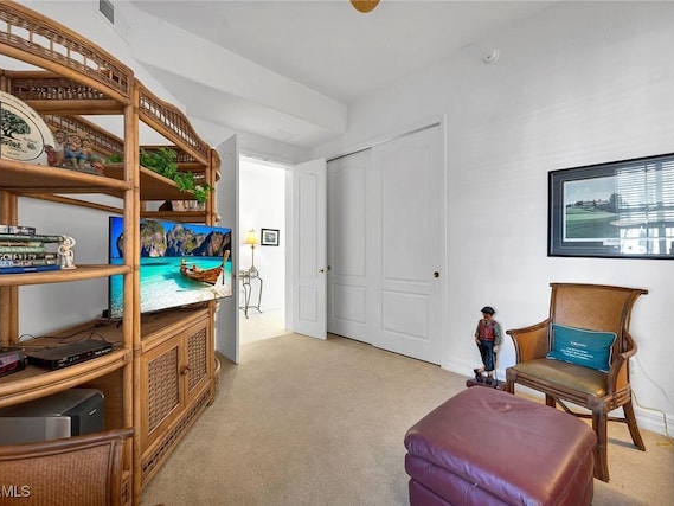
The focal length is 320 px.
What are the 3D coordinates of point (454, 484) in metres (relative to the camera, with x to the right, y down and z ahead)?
(0.44, 0.87, 1.21)

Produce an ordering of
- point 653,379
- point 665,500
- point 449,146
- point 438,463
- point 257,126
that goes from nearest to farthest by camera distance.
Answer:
point 438,463 → point 665,500 → point 653,379 → point 449,146 → point 257,126

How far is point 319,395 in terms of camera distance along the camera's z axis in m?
2.61

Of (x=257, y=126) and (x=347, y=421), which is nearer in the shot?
(x=347, y=421)

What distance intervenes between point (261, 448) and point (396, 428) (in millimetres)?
892

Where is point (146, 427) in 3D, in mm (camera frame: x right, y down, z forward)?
(-979, 893, 1590)

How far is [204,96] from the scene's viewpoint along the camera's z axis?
306 centimetres

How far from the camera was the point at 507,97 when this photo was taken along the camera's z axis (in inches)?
109

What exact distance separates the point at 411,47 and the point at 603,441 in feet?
10.8

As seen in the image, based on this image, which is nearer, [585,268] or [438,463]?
[438,463]

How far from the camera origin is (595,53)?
235 cm

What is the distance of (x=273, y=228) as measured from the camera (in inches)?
252

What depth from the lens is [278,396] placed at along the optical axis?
2586 mm

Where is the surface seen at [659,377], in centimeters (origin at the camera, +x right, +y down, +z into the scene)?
(210, 81, 213)

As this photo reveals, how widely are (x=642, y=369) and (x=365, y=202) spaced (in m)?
2.90

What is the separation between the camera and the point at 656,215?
2.12 m

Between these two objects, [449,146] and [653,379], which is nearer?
[653,379]

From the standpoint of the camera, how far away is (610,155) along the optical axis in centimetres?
229

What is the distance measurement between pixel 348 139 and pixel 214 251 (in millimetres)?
2570

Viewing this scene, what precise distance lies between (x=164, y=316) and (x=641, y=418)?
326cm

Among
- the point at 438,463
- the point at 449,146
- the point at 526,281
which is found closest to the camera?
the point at 438,463

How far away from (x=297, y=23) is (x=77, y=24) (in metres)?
1.57

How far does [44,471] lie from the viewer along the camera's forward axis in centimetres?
92
